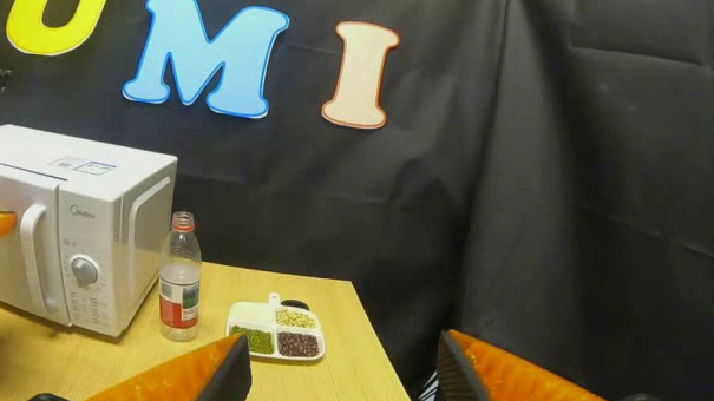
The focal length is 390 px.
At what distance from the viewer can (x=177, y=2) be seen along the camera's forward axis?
0.692 meters

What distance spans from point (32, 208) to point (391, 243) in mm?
769

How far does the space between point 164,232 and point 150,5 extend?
60.2cm

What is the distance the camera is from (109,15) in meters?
0.650

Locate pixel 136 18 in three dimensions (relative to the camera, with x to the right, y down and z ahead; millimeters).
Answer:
(-513, -478, 674)

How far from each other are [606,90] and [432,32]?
465mm

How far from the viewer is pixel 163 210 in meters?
0.583

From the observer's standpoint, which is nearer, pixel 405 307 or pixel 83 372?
pixel 83 372

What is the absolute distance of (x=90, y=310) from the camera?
15.42 inches

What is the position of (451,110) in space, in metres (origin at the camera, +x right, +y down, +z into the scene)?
(0.232, -0.247, 0.876)

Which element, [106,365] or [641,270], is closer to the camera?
[106,365]

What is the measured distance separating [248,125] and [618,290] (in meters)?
0.847

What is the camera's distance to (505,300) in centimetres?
74.6

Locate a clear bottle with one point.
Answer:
[177,278]

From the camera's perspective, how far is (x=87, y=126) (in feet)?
2.322

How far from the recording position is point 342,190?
88.0cm

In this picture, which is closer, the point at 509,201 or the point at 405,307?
the point at 509,201

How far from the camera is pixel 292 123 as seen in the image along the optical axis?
0.828m

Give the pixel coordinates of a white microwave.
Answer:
(84, 205)
